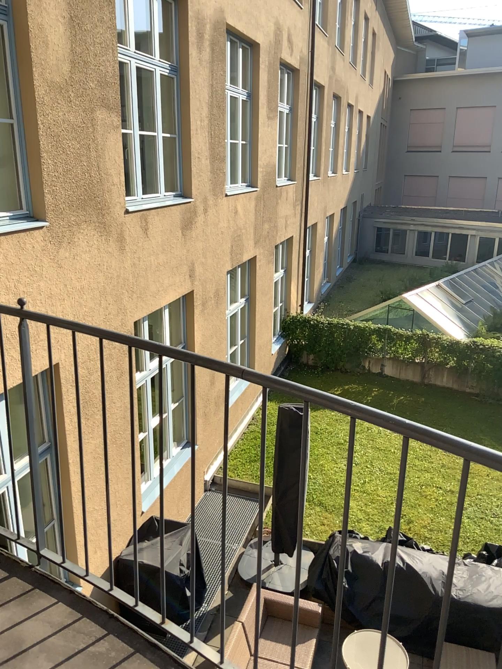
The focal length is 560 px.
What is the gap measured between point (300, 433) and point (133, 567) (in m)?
0.94

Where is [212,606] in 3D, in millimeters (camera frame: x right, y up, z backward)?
(-121, -821, -1666)

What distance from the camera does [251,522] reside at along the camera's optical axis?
4.91 ft

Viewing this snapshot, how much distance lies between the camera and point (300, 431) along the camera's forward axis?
135 centimetres

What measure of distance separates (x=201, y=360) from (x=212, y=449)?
247 millimetres

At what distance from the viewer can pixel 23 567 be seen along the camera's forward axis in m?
2.14

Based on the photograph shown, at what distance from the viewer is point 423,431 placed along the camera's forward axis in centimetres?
106

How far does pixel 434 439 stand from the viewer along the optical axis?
1.02 metres

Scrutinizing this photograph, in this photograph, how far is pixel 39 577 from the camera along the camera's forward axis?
209cm

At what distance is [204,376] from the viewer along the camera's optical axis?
1511 mm

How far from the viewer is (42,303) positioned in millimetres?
4926

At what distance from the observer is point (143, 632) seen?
6.07ft

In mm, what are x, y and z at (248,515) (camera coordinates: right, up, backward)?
(-10, -493, -1503)

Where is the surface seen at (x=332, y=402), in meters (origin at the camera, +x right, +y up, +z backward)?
(0.17, -0.15, -1.21)
